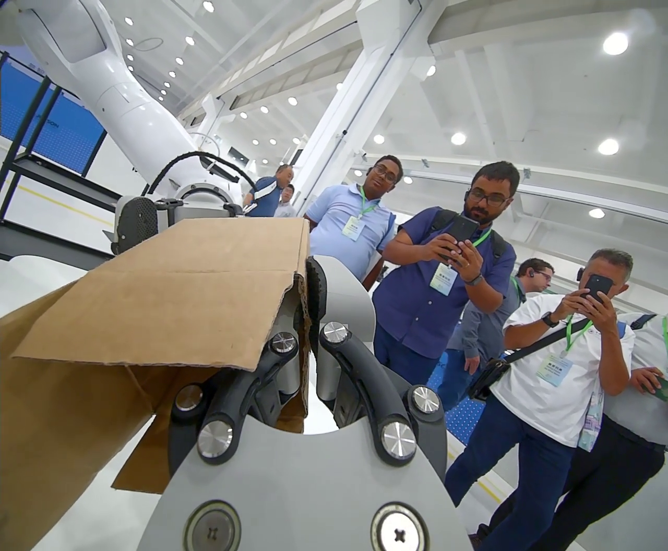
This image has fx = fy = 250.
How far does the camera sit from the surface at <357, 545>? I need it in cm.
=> 4.3 cm
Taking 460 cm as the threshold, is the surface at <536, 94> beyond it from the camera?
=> no
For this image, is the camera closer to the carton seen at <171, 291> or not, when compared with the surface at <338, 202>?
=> yes
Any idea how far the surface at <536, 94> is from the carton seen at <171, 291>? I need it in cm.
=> 425.6 cm
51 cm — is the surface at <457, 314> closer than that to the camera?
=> no
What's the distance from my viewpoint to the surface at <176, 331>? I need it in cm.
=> 7.2 cm
